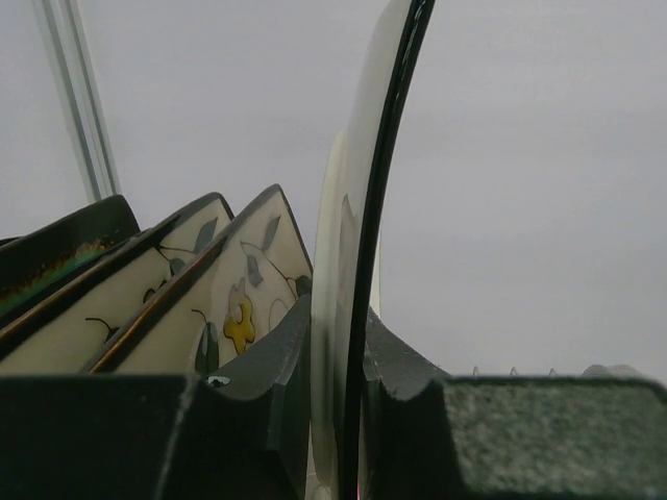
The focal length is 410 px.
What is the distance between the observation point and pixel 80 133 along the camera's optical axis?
47.8cm

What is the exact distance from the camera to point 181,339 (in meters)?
0.137

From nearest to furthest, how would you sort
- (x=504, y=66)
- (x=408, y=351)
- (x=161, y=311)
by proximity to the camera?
(x=408, y=351), (x=161, y=311), (x=504, y=66)

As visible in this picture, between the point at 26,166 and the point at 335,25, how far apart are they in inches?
16.06

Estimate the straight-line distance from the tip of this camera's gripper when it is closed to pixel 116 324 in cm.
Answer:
8.3

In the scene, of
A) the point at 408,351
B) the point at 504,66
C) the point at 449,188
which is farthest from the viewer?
the point at 449,188

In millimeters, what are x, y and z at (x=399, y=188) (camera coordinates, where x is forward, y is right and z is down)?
(497, 78, -83)

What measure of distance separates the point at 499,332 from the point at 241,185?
39.7 centimetres

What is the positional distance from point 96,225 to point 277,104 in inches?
11.40

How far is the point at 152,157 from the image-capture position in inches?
19.99

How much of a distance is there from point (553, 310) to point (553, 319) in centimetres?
1.3

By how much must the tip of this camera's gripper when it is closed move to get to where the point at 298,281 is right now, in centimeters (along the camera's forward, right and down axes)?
(12.6, -2.3, 0.0)

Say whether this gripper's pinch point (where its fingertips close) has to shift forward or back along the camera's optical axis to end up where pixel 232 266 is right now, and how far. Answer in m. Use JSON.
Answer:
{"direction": "forward", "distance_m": 0.036}

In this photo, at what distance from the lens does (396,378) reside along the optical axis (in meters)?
0.075

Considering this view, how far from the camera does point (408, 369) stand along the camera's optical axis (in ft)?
0.266

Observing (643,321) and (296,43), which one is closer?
(296,43)

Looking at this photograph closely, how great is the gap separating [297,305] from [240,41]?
0.416 m

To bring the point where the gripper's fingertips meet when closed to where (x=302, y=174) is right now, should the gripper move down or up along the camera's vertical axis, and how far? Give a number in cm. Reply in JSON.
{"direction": "up", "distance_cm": 11.8}

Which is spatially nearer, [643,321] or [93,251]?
[93,251]

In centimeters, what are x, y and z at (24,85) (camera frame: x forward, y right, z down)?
(46.0, -35.4, -19.4)

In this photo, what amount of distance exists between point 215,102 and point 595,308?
0.546 metres

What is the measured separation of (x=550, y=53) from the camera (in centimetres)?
42.6

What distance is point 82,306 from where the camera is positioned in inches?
5.58

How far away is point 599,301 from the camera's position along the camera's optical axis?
20.82 inches

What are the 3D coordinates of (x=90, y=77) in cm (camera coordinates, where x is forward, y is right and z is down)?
(46.4, -28.2, -20.5)

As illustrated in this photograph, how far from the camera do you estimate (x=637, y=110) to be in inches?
17.32

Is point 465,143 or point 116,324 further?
point 465,143
